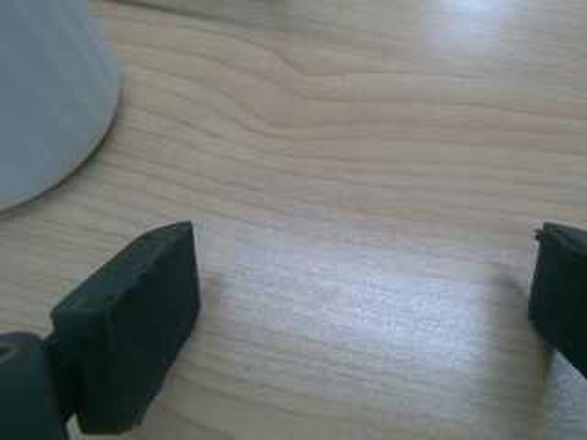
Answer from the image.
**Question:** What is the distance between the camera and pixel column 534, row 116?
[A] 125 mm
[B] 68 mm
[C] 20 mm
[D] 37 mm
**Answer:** [A] 125 mm

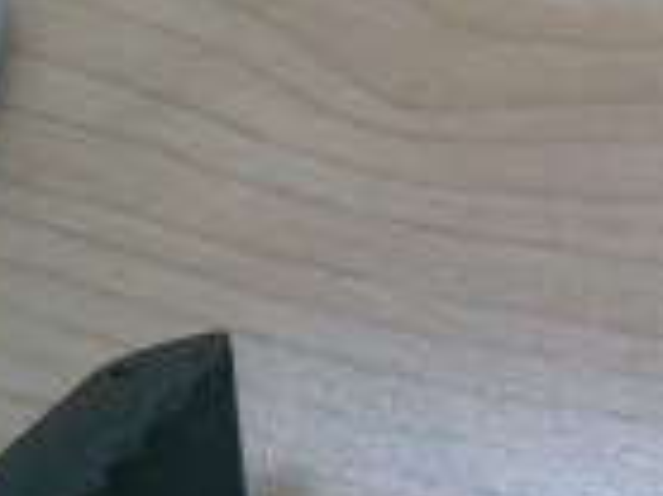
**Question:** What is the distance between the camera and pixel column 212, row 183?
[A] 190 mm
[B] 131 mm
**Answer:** [B] 131 mm

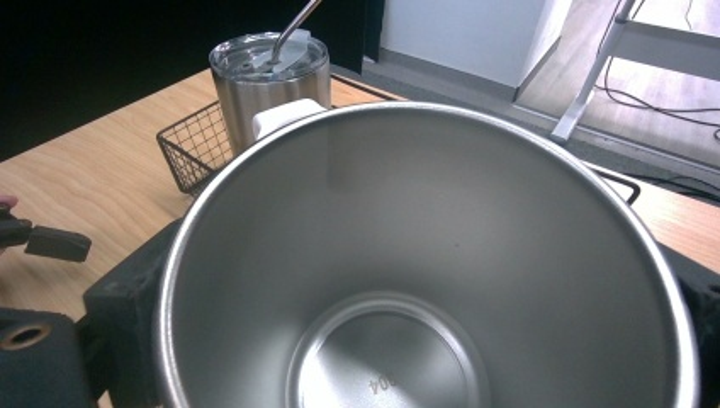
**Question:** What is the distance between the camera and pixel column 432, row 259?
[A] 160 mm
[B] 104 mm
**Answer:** [B] 104 mm

